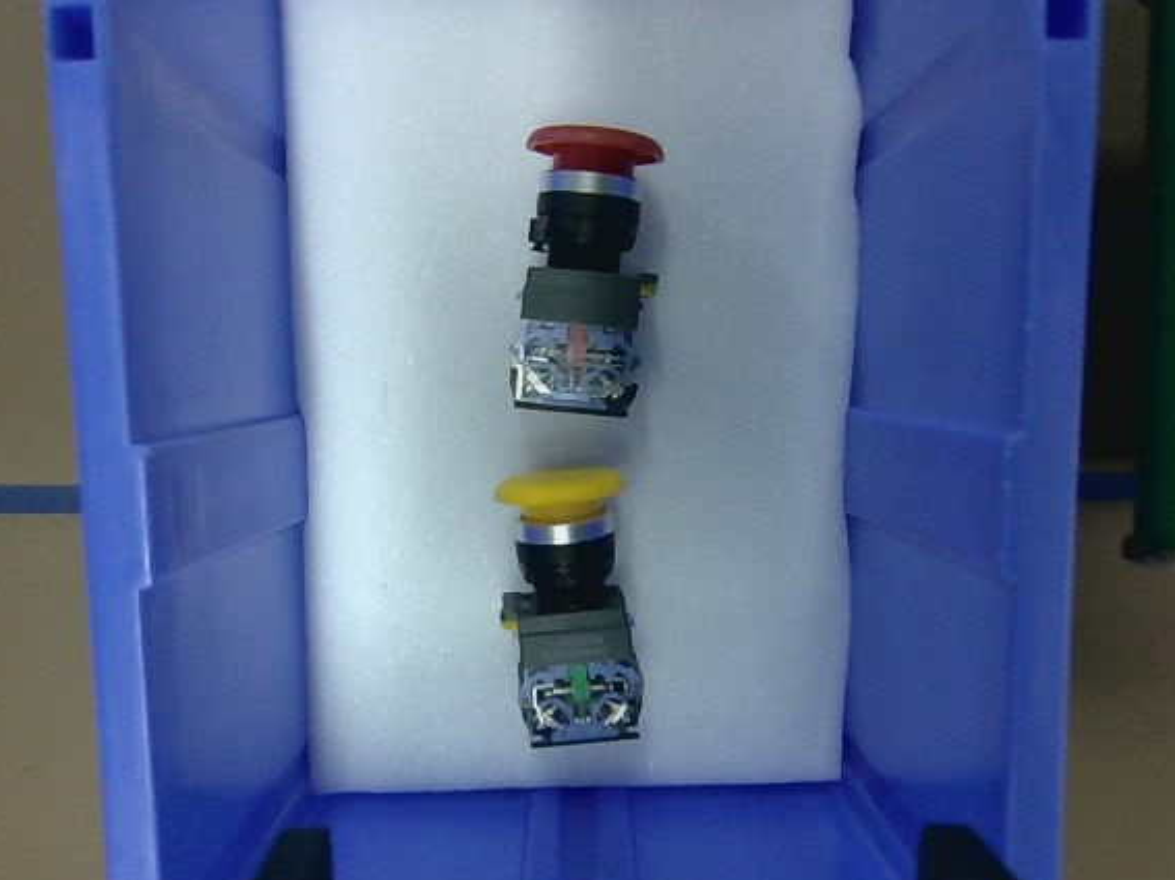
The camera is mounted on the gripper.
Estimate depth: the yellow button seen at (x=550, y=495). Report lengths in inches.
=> About 10.7 in.
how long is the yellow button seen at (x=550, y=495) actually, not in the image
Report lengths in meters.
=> About 0.033 m.
